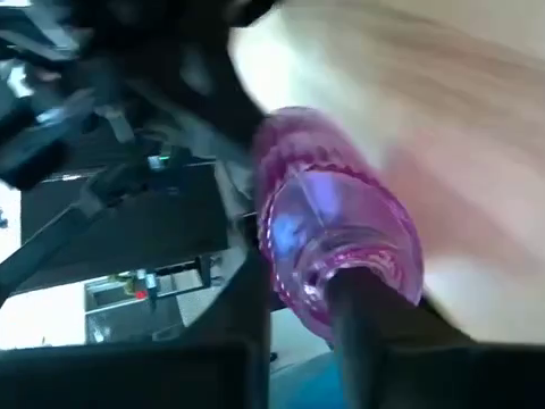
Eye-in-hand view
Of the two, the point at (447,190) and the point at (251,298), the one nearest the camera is the point at (251,298).
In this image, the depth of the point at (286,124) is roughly 14.0 cm.
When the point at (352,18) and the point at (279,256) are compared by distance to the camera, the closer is the point at (279,256).
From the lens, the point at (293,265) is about 9.9 cm away.
